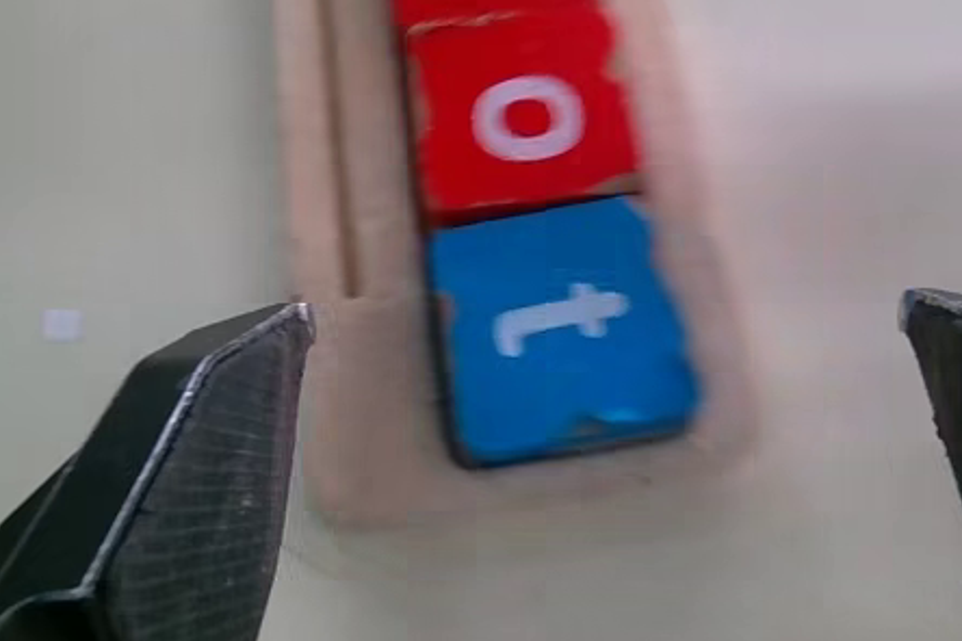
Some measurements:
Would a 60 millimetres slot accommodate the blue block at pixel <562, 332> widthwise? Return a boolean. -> True
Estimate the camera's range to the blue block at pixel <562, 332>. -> 113 millimetres.
